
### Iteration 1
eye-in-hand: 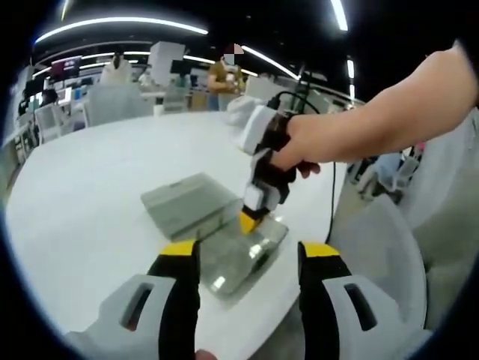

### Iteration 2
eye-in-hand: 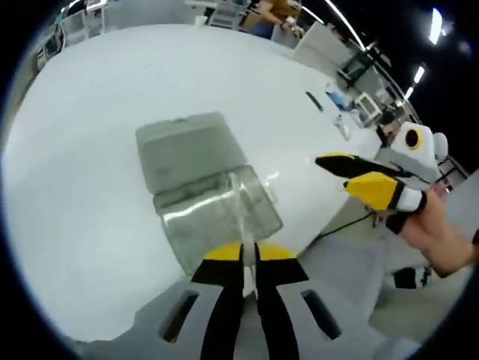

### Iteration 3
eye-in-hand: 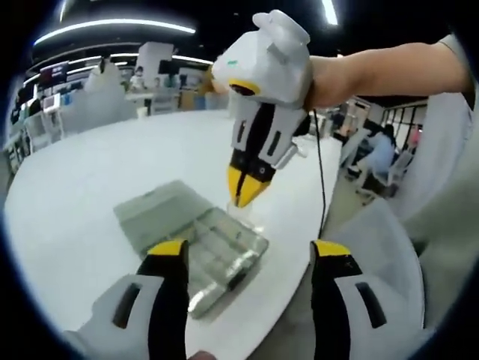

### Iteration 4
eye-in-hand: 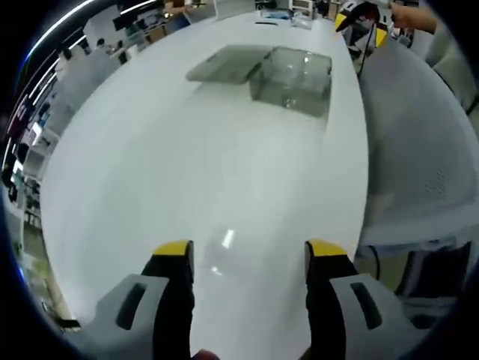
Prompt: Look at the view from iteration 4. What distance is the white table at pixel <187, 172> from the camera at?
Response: 0.19 meters

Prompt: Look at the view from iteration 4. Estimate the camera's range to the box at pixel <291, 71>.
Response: 0.25 meters

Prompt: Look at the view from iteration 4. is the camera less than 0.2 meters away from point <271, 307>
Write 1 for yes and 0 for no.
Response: 1

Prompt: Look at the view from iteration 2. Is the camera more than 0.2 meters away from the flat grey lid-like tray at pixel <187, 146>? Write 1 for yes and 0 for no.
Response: 1

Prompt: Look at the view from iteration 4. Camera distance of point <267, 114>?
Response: 0.22 meters

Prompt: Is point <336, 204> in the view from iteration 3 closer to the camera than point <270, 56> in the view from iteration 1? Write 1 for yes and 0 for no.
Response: 1

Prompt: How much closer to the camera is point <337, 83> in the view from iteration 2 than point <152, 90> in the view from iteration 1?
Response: 1.03 meters

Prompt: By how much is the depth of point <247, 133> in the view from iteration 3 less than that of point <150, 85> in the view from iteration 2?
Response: 0.12 meters

